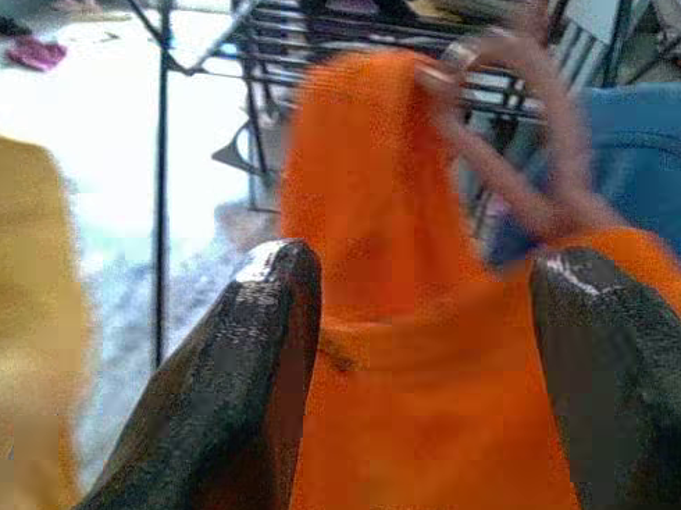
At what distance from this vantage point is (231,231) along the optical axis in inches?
47.32

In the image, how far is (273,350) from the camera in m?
0.07

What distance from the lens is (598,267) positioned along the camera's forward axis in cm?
8.3

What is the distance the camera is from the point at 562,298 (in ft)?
0.27

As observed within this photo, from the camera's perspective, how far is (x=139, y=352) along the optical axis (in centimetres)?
96.0

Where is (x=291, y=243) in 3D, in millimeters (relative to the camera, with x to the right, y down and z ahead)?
(-8, -2, 95)

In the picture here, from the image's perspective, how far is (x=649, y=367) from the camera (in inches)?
2.44

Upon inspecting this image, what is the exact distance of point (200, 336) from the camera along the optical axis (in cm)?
6.8

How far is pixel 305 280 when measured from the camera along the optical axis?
0.09 meters

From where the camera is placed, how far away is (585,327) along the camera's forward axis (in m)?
0.07
